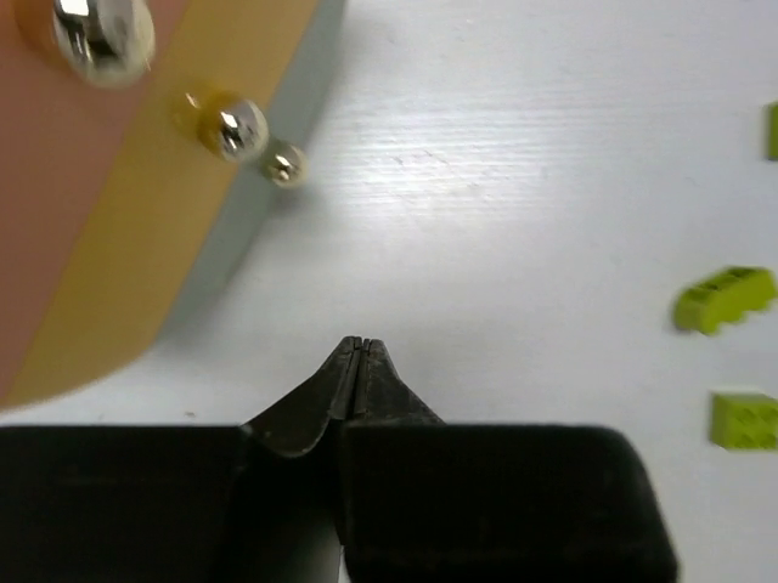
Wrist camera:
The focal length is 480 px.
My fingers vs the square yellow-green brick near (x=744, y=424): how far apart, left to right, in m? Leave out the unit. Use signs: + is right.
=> +0.230
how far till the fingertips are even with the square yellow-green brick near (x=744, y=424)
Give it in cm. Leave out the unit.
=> 4.3
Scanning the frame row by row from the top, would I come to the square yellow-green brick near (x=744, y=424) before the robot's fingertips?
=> no
